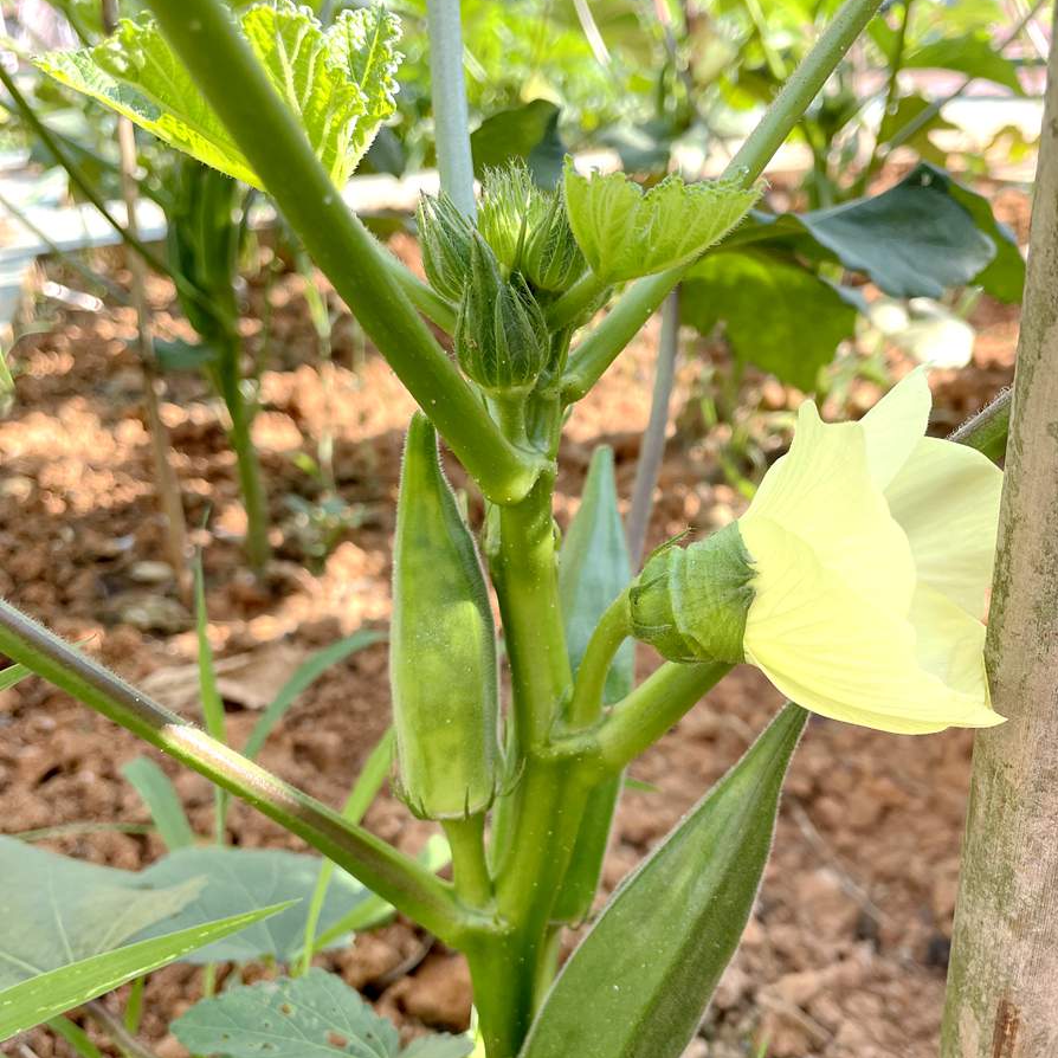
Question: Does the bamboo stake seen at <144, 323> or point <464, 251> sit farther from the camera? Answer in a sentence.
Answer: Between the bamboo stake seen at <144, 323> and point <464, 251>, the greater distance from the camera belongs to the bamboo stake seen at <144, 323>.

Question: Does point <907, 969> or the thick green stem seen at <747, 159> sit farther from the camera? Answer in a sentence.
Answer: Between point <907, 969> and the thick green stem seen at <747, 159>, the greater distance from the camera belongs to point <907, 969>.

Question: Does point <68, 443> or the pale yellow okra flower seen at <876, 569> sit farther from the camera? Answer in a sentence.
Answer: Between point <68, 443> and the pale yellow okra flower seen at <876, 569>, the greater distance from the camera belongs to point <68, 443>.

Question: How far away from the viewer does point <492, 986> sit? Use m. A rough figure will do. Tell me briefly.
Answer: The distance from the camera to point <492, 986> is 0.61 meters.

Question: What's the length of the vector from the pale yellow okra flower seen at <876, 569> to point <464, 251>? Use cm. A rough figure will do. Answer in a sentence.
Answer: The estimated distance from point <464, 251> to the pale yellow okra flower seen at <876, 569> is 13 centimeters.

